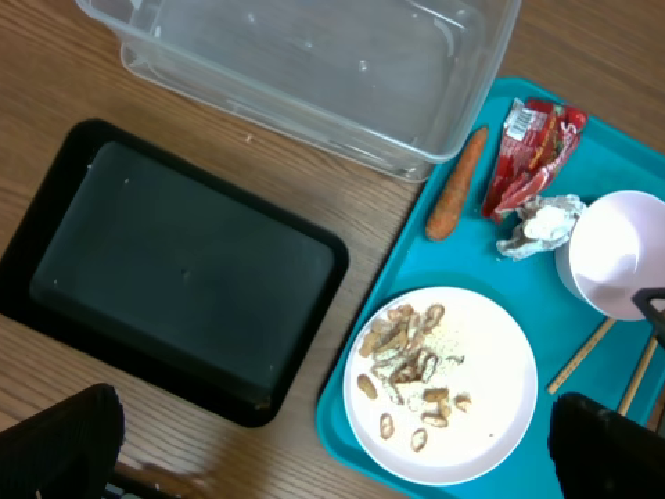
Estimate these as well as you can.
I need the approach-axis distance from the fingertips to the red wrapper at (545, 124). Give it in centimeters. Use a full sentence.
Projected onto the approach axis, the distance from the fingertips to the red wrapper at (545, 124) comes to 37.7 centimeters.
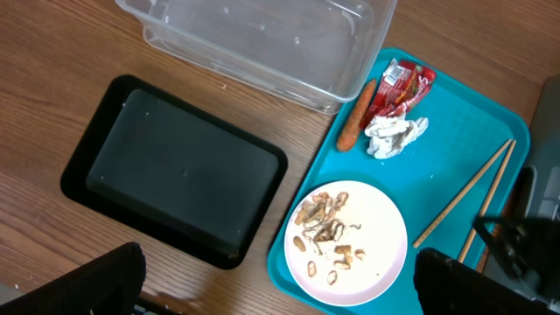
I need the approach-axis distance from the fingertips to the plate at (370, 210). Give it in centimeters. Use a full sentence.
Projected onto the approach axis, the distance from the fingertips to the plate at (370, 210) comes to 28.4 centimeters.
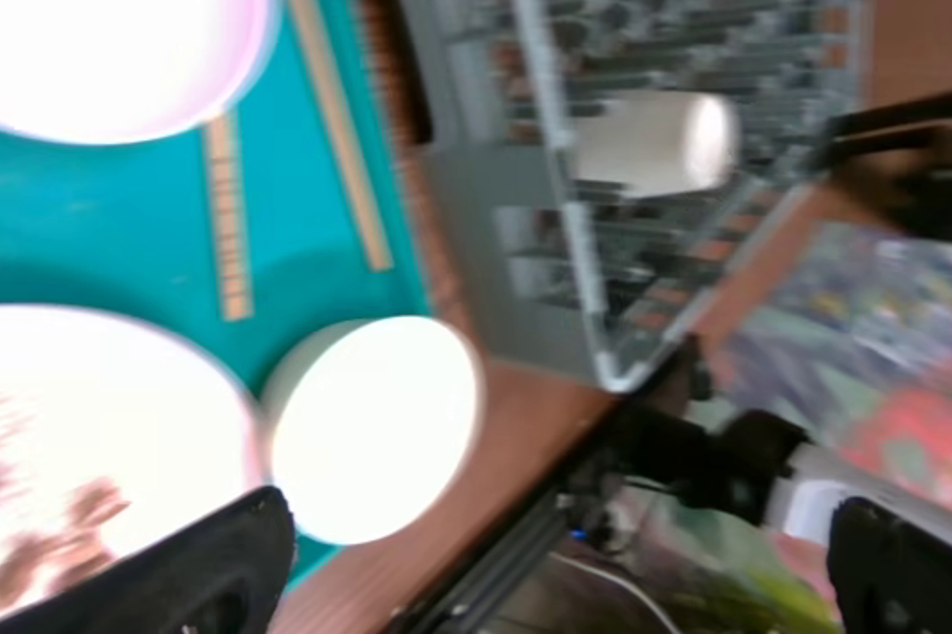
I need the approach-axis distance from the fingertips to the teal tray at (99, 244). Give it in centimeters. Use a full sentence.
Projected onto the approach axis, the distance from the fingertips to the teal tray at (99, 244) comes to 14.6 centimeters.
